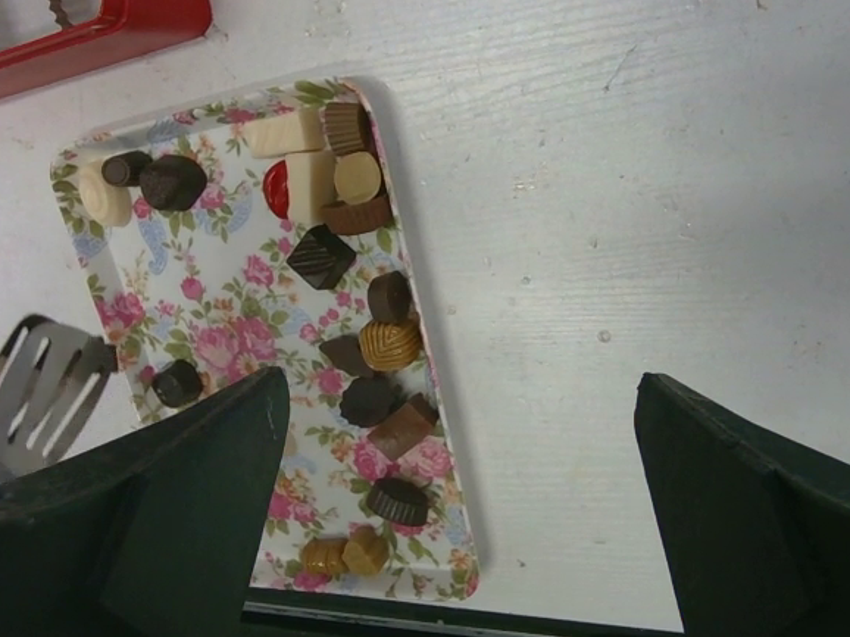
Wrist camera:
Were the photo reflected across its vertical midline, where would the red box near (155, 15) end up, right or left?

right

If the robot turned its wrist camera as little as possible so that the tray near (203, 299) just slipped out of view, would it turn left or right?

right

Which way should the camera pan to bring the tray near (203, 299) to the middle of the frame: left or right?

left

